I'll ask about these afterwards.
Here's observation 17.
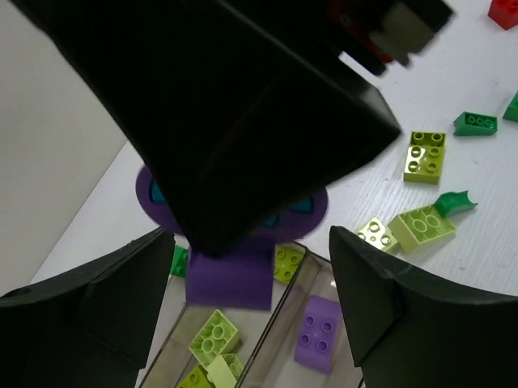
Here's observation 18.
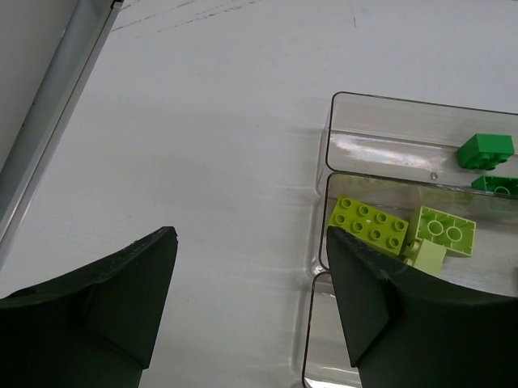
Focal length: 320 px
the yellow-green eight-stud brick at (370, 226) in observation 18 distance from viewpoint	26.9 cm.
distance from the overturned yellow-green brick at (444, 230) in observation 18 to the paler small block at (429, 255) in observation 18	3.5 cm.
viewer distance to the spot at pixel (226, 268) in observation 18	28.1 cm.
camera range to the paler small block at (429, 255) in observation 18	24.7 cm.
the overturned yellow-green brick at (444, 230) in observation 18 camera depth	26.6 cm.
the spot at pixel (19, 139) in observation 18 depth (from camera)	39.5 cm.
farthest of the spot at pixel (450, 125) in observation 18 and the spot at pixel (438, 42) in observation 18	The spot at pixel (438, 42) in observation 18.
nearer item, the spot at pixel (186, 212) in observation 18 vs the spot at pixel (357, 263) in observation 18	The spot at pixel (357, 263) in observation 18.
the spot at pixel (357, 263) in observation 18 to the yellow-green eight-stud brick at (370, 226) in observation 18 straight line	18.0 cm.
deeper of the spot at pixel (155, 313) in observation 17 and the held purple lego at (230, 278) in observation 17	The spot at pixel (155, 313) in observation 17.
